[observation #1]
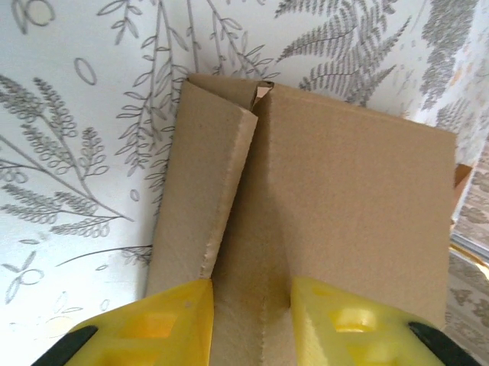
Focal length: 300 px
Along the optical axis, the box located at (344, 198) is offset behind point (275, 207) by 24 millimetres.
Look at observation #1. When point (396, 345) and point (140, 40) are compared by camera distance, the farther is point (140, 40).
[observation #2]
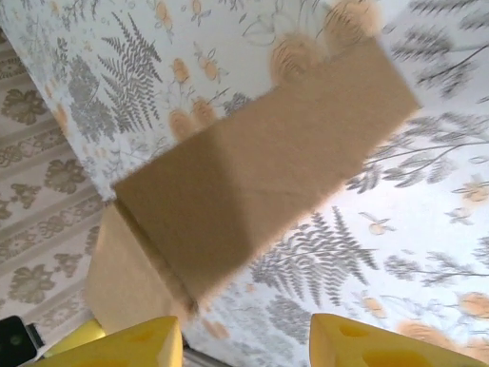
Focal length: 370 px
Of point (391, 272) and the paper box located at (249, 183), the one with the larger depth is point (391, 272).
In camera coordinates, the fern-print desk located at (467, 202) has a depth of 177 millimetres.
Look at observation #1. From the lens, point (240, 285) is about 95 millimetres away.
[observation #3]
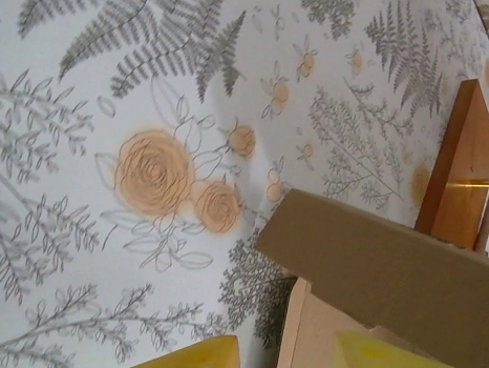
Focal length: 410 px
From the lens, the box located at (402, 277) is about 177 millimetres away.
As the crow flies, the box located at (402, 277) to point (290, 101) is 131 millimetres.
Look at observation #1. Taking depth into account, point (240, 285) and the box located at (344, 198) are 52 millimetres apart.
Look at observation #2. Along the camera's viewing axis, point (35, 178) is 651 millimetres out.
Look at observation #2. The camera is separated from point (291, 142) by 134 millimetres.
